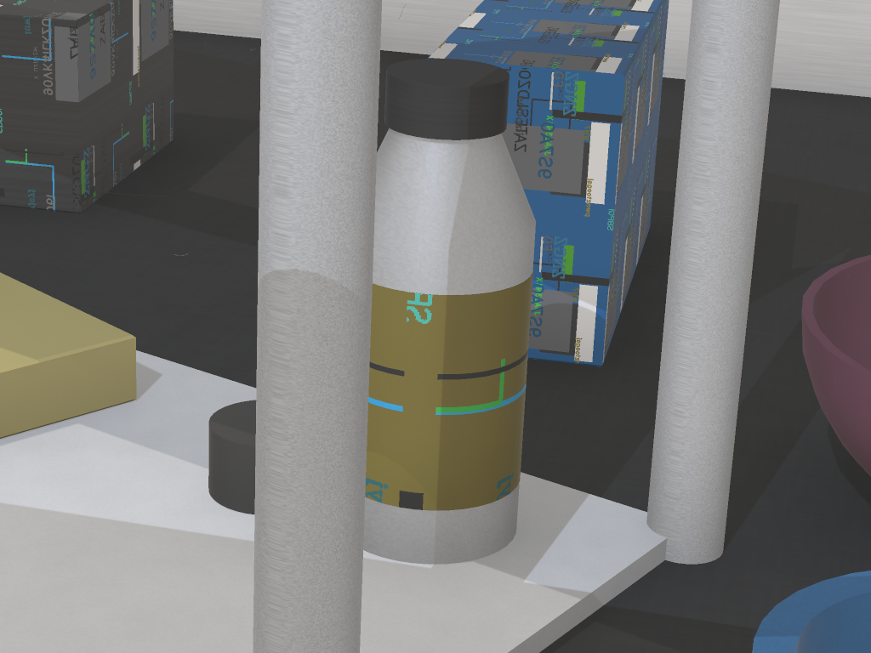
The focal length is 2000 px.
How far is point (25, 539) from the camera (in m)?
0.51
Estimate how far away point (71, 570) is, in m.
0.49
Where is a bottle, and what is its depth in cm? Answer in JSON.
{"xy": [446, 318], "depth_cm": 48.2}
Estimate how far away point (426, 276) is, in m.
0.48
